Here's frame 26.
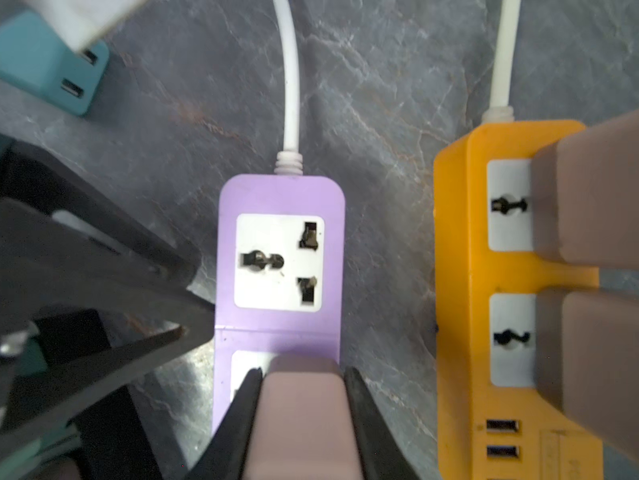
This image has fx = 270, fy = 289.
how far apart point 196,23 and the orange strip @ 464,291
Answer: ~18.5 cm
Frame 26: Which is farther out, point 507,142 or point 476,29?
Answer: Point 476,29
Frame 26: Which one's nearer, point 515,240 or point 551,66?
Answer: Point 515,240
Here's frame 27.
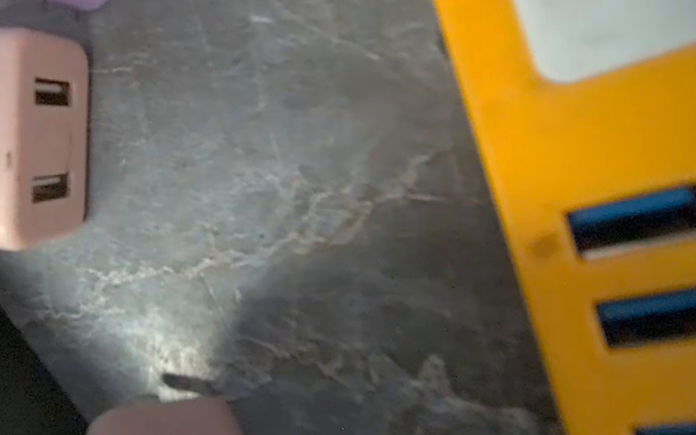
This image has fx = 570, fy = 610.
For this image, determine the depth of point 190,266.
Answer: ~11.4 cm
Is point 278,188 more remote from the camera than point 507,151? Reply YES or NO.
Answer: YES
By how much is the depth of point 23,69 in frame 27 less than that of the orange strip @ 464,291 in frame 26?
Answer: 2.5 cm
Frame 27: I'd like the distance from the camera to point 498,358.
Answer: ~10.5 cm
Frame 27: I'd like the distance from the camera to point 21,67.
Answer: ~9.1 cm
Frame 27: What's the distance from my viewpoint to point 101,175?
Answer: ~11.5 cm
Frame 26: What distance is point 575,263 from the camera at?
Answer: ~9.7 cm
